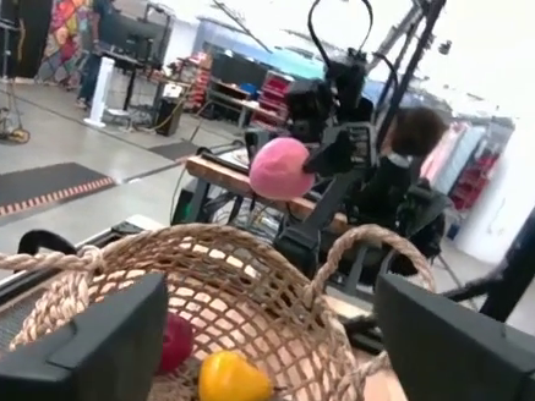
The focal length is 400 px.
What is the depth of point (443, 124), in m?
0.576
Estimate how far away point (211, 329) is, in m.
0.553
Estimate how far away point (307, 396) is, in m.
0.464
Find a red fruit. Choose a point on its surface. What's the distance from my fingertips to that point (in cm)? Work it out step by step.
Where the fingertips would meet: pixel (280, 292), depth ≈ 11.0 cm
Red fruit: pixel (176, 342), depth ≈ 49.7 cm
Ahead = object depth - fingertip depth = 49.7 - 11.0 = 38.7 cm
Right of the fingertips ≈ -9.4 cm
Down from the fingertips ≈ 13.1 cm
Distance = √(ahead² + right² + down²) = √(38.7² + (-9.4)² + 13.1²) = 41.9 cm
